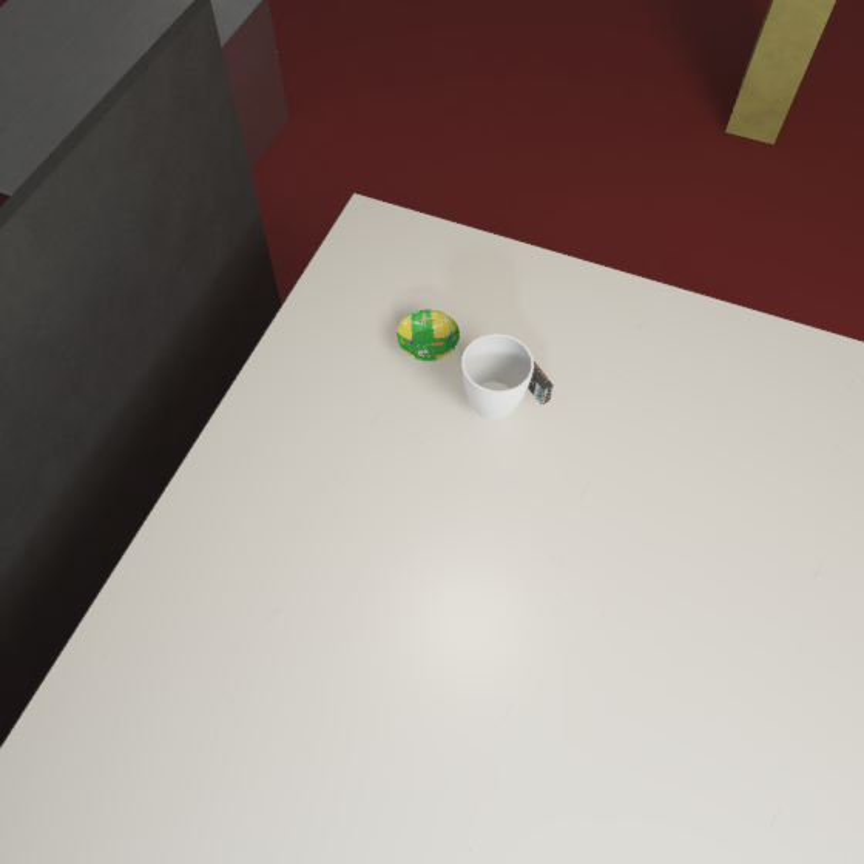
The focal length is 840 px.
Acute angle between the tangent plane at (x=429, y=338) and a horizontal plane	0 deg
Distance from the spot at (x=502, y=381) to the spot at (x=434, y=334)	11.7 centimetres
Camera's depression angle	59 deg
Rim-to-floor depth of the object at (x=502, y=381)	7.9 centimetres
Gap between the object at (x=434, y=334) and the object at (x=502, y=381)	4.3 centimetres
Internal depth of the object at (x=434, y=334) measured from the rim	2.0 centimetres
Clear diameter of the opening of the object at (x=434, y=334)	8.0 centimetres
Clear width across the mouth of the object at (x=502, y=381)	8.1 centimetres
